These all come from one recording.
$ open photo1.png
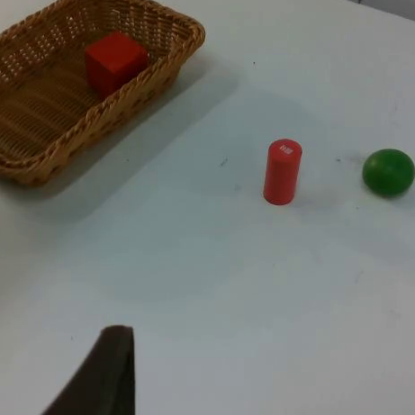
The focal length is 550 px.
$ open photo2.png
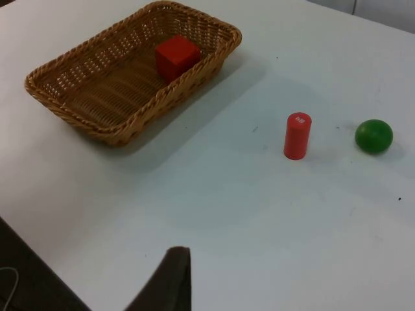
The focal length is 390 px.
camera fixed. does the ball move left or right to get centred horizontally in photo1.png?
left
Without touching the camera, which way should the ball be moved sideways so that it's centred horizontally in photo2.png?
left
